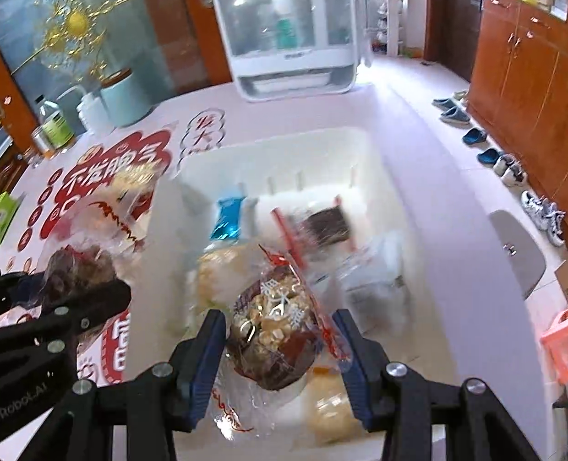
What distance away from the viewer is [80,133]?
25.62 inches

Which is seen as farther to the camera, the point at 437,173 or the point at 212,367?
the point at 437,173

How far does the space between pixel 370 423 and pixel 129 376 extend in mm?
190

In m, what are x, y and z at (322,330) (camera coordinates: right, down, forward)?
(0.014, 0.035, 0.094)

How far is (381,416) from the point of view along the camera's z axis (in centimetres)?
6.0

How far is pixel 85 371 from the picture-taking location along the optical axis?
9.81 inches

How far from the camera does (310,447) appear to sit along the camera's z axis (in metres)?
0.186

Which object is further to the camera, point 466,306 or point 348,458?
point 466,306

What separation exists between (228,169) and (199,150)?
174mm

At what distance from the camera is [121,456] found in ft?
0.616

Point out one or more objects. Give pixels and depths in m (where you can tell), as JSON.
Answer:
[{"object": "clear-wrapped nut-topped brown cake", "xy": [275, 340]}, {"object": "blue packet", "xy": [228, 221], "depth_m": 0.321}, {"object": "dark brown packet", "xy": [328, 223], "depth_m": 0.310}, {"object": "white bin", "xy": [277, 148], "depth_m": 0.314}]

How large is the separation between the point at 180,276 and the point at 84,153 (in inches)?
21.25

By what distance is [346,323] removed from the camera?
0.331ft

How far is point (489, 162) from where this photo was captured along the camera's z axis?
52.44 inches

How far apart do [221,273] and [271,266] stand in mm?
165

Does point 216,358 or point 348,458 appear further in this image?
point 348,458

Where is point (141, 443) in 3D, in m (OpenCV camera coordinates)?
(-0.032, 0.048, 0.043)

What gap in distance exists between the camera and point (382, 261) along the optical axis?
0.738ft
